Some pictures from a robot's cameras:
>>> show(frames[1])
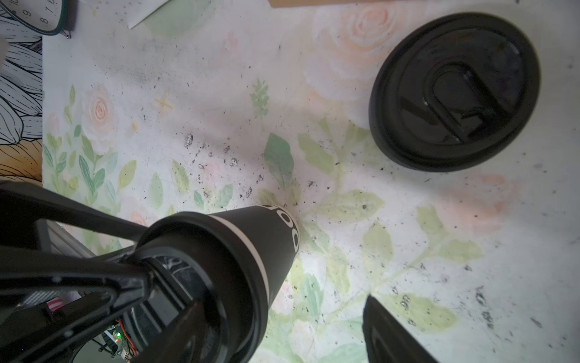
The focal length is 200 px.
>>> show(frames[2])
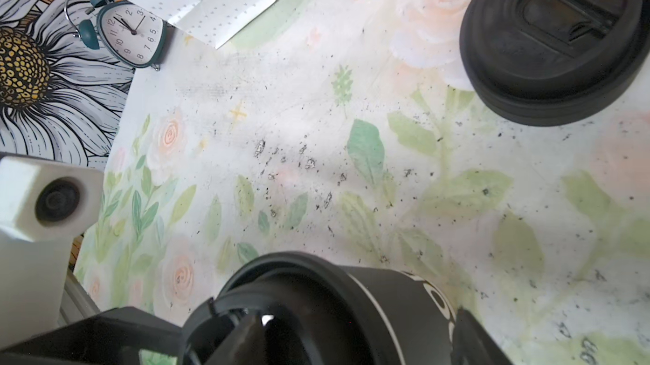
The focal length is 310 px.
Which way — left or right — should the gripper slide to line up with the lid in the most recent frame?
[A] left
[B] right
B
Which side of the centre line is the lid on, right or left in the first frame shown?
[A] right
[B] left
A
